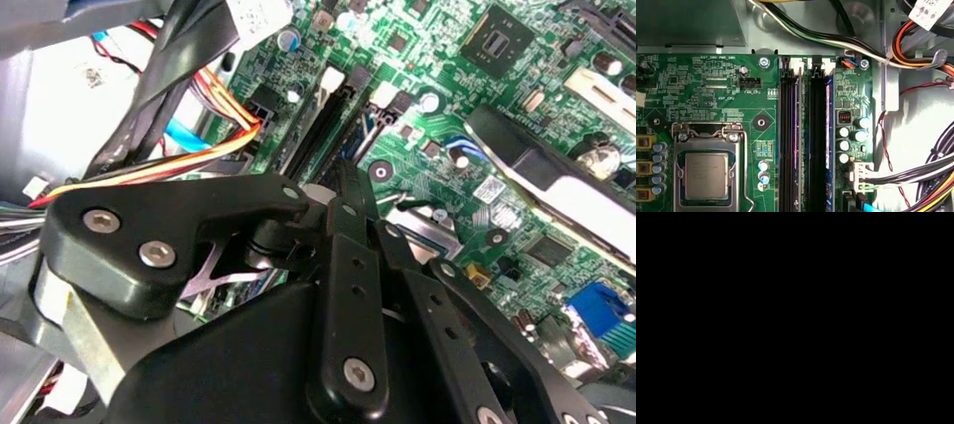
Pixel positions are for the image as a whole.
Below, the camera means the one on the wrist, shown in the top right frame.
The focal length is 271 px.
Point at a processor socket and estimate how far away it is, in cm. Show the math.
Position in the image: (706, 175)
Edges: (706, 153), (706, 199)
Size in pixels = 199 - 153 = 46 px
Actual size ~ 3.3 cm
Distance from the camera = focal length * actual size / size in pixels = 271 * 3.3 / 46 = 19.4 cm
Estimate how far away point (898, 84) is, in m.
0.211
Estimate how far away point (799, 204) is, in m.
0.190
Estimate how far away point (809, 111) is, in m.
0.192
